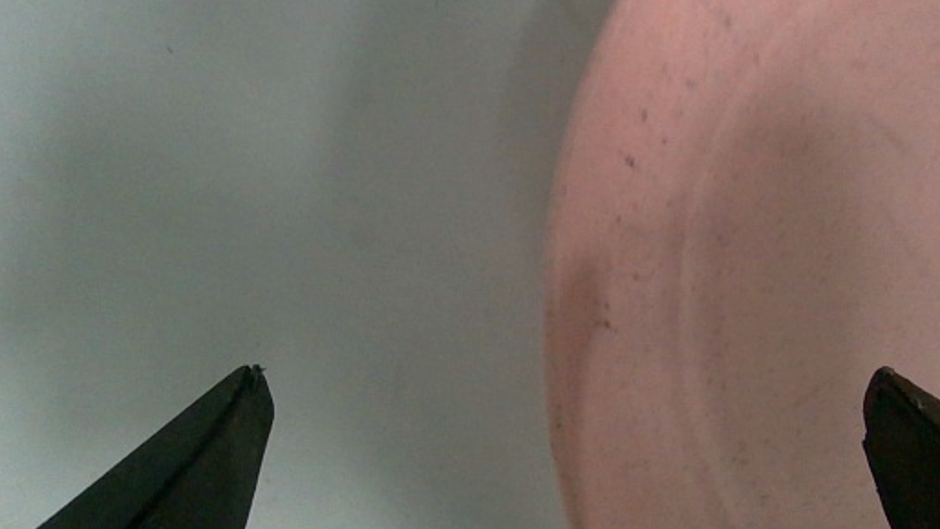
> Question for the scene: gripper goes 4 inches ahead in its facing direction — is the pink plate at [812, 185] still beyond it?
No.
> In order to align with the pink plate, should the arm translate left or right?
Right.
